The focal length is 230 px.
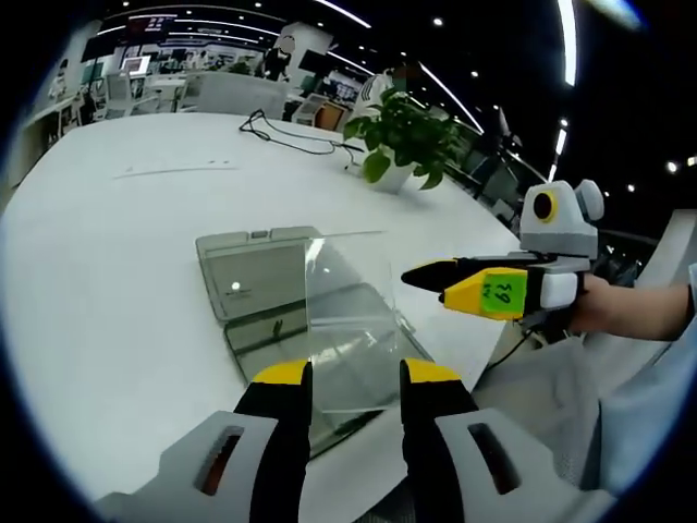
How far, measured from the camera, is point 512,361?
0.280 m

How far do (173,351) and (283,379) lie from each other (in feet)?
0.482

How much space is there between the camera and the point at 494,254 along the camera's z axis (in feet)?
2.520

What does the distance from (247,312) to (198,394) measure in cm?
9.0

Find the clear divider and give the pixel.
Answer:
(349,315)

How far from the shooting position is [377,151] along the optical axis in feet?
1.899

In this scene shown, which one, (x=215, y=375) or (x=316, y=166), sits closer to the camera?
(x=215, y=375)

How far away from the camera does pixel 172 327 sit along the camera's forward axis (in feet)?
0.525

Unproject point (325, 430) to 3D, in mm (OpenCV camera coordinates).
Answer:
(-26, 149, 158)

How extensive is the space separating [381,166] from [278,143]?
0.345 metres

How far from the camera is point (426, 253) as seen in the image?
0.486 metres

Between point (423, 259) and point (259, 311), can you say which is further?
point (423, 259)

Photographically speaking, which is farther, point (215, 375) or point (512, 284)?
point (215, 375)

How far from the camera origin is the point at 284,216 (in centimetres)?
36.6

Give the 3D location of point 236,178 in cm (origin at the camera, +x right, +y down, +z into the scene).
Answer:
(-23.3, -16.2, 39.2)

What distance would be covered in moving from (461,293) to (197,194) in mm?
396

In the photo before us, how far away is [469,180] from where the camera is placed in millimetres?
1793

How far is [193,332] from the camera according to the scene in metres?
0.169
